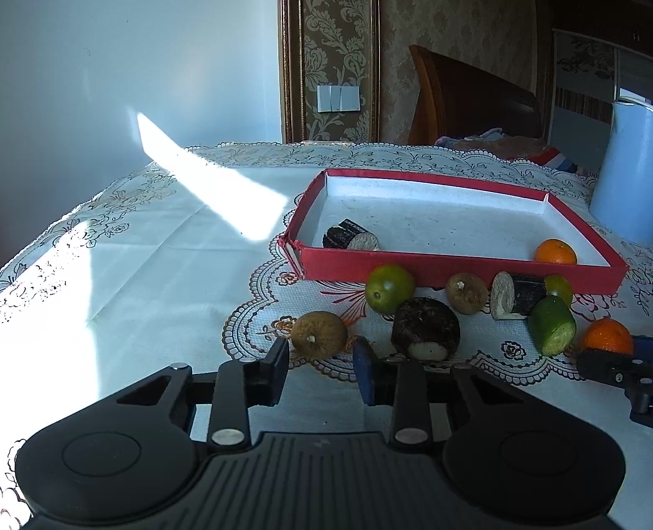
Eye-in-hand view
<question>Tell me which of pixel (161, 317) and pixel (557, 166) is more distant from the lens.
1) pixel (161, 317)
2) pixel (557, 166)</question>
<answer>2) pixel (557, 166)</answer>
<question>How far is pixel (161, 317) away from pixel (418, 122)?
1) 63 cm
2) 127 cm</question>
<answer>2) 127 cm</answer>
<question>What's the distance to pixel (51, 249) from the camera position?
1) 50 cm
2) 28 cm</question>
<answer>2) 28 cm</answer>
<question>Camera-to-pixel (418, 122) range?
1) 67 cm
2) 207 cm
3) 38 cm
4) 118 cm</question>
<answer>4) 118 cm</answer>
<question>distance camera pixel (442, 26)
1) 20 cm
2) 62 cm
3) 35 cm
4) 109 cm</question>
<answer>4) 109 cm</answer>
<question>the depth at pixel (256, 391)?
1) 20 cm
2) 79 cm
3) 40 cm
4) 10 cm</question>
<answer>4) 10 cm</answer>
